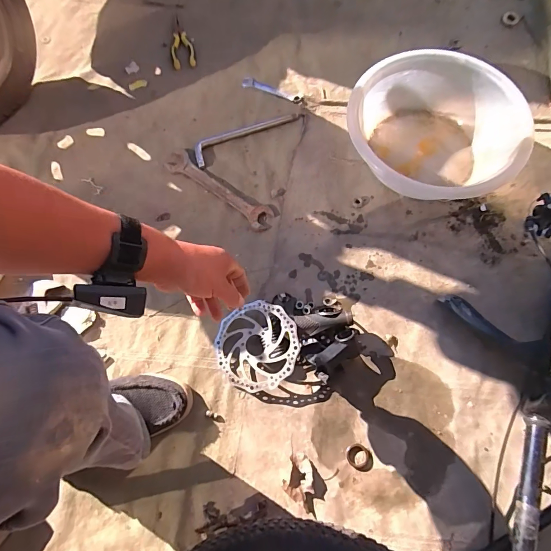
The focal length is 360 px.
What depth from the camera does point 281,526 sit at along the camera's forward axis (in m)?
0.474

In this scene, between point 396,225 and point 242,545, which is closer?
point 242,545

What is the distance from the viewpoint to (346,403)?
62.1 centimetres

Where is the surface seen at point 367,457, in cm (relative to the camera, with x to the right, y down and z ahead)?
(15.0, 29.8, 59.4)

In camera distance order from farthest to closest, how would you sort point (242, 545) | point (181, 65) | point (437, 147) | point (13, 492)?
point (181, 65) → point (437, 147) → point (242, 545) → point (13, 492)

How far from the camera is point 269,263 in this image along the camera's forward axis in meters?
0.715

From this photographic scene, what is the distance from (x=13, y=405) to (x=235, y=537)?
0.398 metres

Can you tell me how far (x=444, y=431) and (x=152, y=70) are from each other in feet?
3.237

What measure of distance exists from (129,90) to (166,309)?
0.550 m

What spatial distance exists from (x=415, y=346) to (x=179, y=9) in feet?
3.252

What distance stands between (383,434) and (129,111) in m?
0.860

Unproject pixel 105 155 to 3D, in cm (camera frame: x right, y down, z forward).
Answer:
(-37.5, -26.3, 80.1)

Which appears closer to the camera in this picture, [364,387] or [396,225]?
[364,387]

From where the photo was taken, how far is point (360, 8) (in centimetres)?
87.6

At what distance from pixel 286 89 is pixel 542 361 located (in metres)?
0.737

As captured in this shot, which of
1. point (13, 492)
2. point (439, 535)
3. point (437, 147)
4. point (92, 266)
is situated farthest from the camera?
point (437, 147)

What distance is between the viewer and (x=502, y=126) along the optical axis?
722 millimetres

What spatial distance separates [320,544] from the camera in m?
0.457

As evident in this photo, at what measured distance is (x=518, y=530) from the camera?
50.1 cm

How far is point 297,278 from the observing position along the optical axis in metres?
0.700

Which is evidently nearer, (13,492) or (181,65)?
(13,492)

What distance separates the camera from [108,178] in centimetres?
77.8

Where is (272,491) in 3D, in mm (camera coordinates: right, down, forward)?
(-5, 342, 577)
